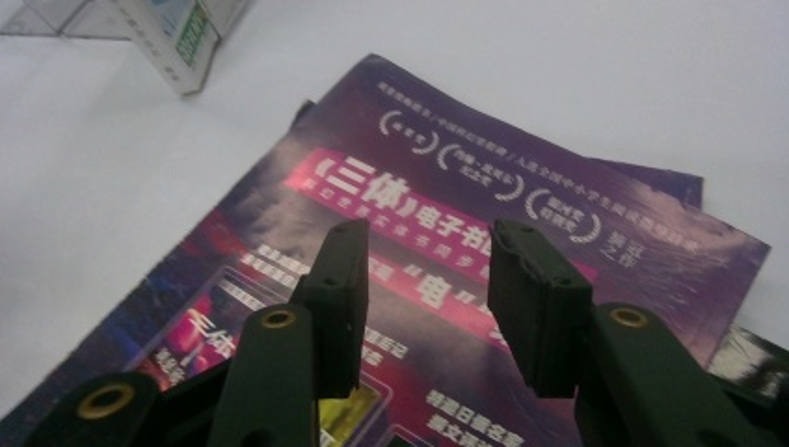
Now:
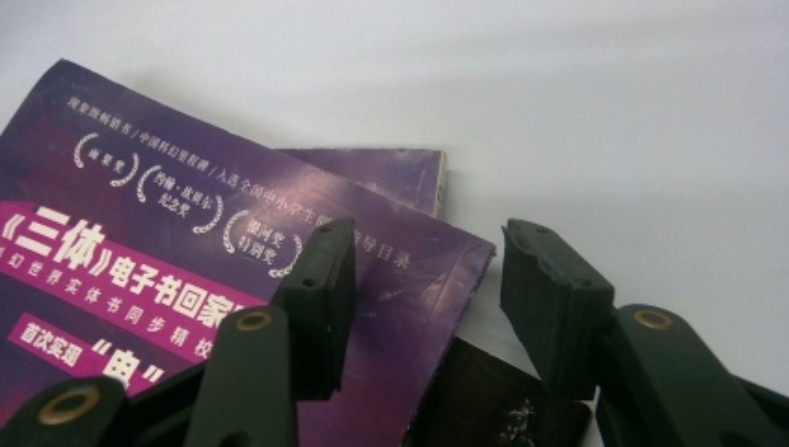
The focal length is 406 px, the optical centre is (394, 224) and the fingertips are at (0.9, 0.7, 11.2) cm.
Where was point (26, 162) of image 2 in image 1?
[339, 123]
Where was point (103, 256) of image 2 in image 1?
[408, 202]
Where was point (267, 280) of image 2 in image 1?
[568, 243]
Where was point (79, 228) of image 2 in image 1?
[384, 178]
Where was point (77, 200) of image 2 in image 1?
[383, 157]
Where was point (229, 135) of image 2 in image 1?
[525, 133]
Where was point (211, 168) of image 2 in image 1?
[509, 154]
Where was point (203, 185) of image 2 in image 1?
[503, 165]
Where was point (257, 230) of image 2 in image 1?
[558, 205]
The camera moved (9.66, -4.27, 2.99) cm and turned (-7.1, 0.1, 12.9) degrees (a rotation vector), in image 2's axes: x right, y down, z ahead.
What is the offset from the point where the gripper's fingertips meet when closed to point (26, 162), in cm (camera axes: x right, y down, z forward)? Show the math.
Match in image 1: (339, 123)
Lens distortion: small
Corrected for the turn = (339, 123) rotated by (7.1, -0.1, -12.9) degrees = (308, 84)
Shift in x = 308 - 26 = 282 px
Pixels from centre = 308 - 394 = -86 px
Depth = (focal length * move right - pixels from centre * move ahead) / shift = (406 * 9.66 - (-86) * 2.99) / 282 = (3921.96 - (-257.14)) / 282 = 4179.1 / 282 = 14.8 cm
Right of the camera = (x - centre x) * depth / focal length = (26 - 394) * 14.8 / 406 = -13.4 cm
Down from the camera = (y - centre y) * depth / focal length = (162 - 224) * 14.8 / 406 = -2.3 cm
From the fingertips = (right, down, depth) - fingertips = (-13.4, -2.3, 14.8) - (0.9, 0.7, 11.2) = (-14.3, -3.0, 3.6) cm
Is that point where the fingertips would close? no
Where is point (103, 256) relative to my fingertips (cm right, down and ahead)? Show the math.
Match in image 1: (408, 202)
Lens distortion: small
Corrected for the turn = (408, 202) rotated by (7.1, -0.1, -12.9) degrees = (396, 149)
Shift in x = 396 - 103 = 293 px
Pixels from centre = 396 - 394 = 2 px
Depth = (focal length * move right - pixels from centre * move ahead) / shift = (406 * 9.66 - 2 * 2.99) / 293 = (3921.96 - 5.98) / 293 = 3915.98 / 293 = 13.4 cm
Right of the camera = (x - centre x) * depth / focal length = (103 - 394) * 13.4 / 406 = -9.6 cm
Down from the camera = (y - centre y) * depth / focal length = (256 - 224) * 13.4 / 406 = 1.1 cm
From the fingertips = (right, down, depth) - fingertips = (-9.6, 1.1, 13.4) - (0.9, 0.7, 11.2) = (-10.5, 0.4, 2.2) cm
Is that point where the fingertips would close? no
